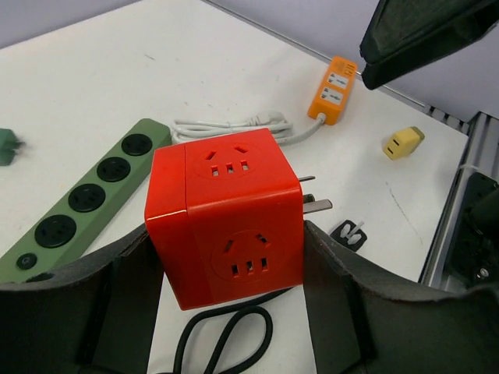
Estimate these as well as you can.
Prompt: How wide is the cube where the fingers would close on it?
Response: 57 mm.

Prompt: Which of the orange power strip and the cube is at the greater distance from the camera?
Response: The orange power strip.

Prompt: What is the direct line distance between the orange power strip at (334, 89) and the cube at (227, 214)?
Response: 452 mm.

